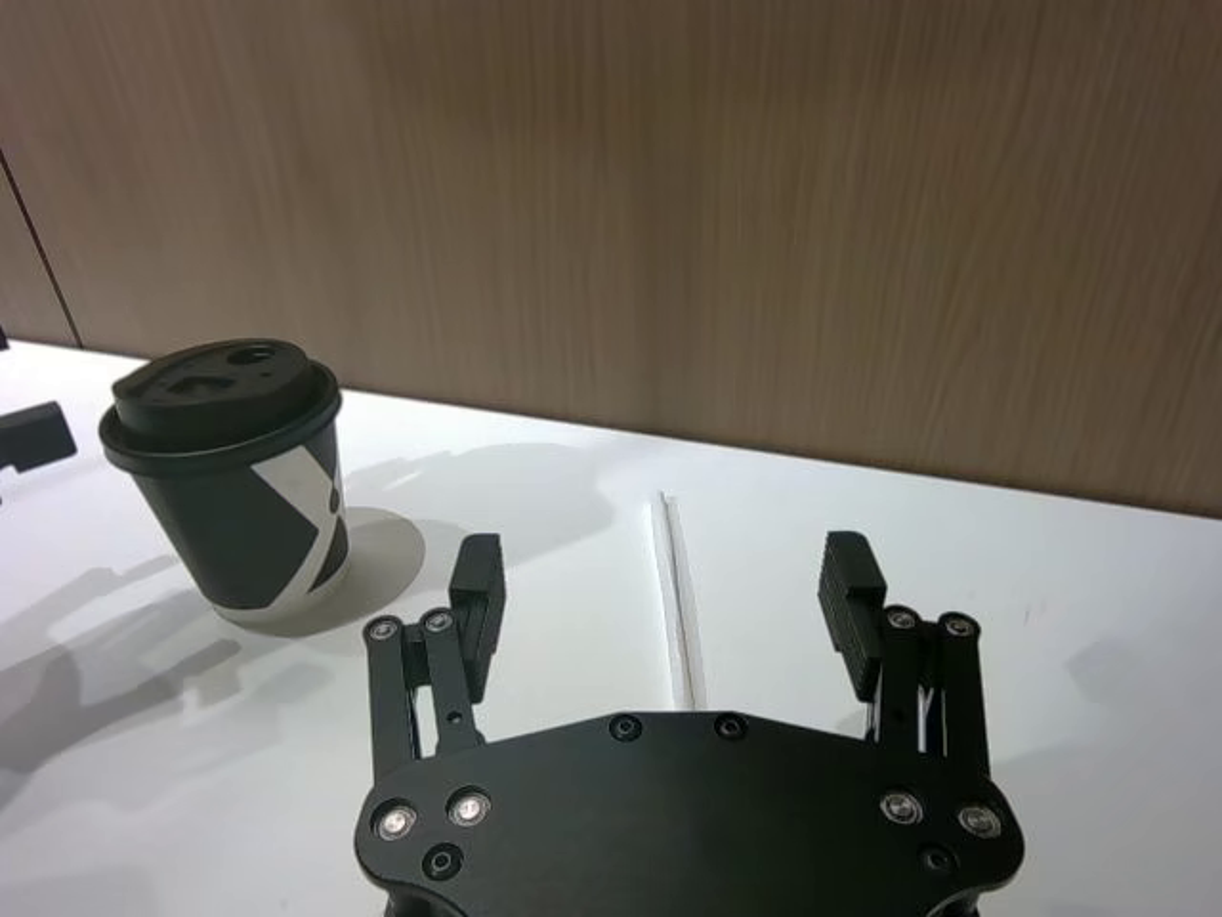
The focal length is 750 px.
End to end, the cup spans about 119 millimetres.
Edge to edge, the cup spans 81 millimetres.
